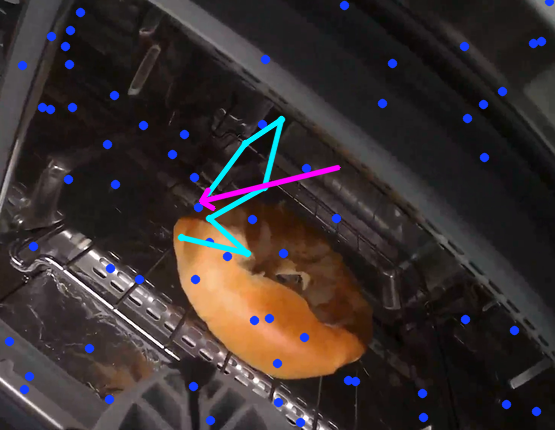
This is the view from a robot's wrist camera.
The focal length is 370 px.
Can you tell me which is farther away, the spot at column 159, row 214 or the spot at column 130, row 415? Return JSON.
{"estimate": "spot at column 159, row 214"}
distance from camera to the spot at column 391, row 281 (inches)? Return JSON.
{"estimate_in": 17.1}
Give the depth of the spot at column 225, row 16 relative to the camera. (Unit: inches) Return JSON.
{"estimate_in": 3.4}
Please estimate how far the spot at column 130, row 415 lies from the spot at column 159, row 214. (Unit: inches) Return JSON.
{"estimate_in": 9.7}
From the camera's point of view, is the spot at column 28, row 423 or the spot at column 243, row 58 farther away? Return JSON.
{"estimate": "spot at column 28, row 423"}
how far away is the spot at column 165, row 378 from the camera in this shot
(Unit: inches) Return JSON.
{"estimate_in": 3.7}
